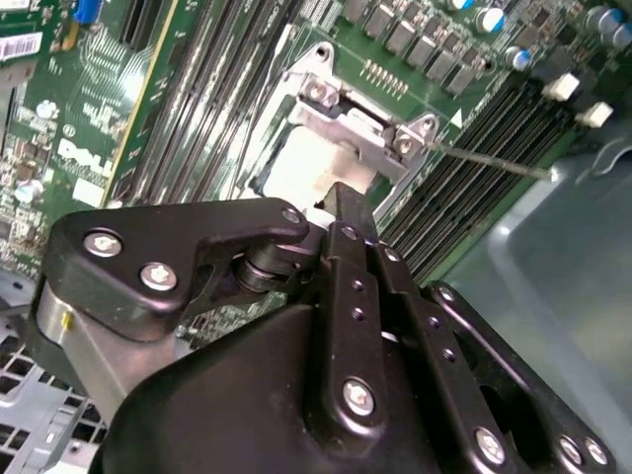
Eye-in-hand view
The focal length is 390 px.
How far does the camera sit from pixel (313,160) in inches? A rough figure will do. -> 7 inches.
Looking at this photo, what's the depth of pixel (242,286) in inches? A rough figure will do. -> 4 inches.
What's the camera's distance to pixel (446,84) in inches? A rough figure will do. -> 6 inches.
I want to know how far pixel (65,207) is from the camera. (Unit: inches) A rough figure will do. -> 8 inches.
What is the distance between the camera and pixel (523,132) in inches? A rough figure will do. -> 7 inches.
